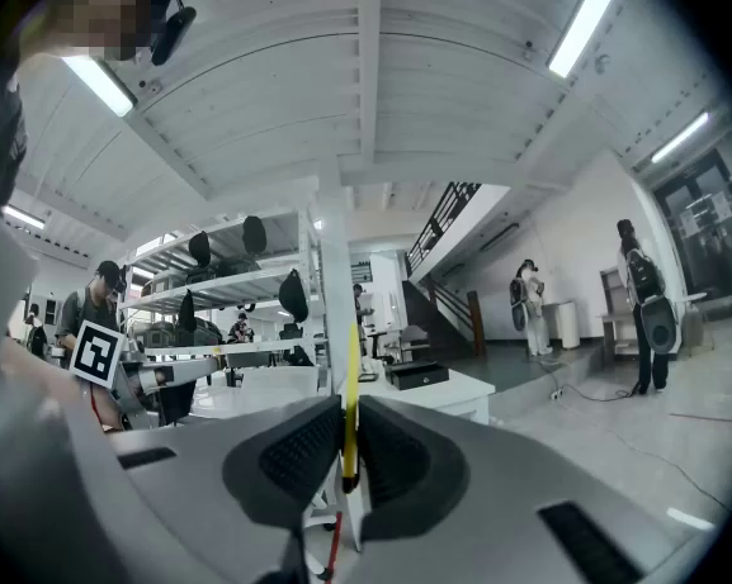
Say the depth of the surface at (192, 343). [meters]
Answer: 1.031 m.
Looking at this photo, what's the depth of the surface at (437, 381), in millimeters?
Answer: 756 mm.
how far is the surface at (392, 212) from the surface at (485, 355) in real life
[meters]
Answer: 5.544 m.
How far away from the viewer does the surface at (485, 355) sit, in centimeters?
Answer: 320.9 cm.
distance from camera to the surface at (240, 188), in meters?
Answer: 1.748 m.
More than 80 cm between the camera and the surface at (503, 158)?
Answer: Yes.
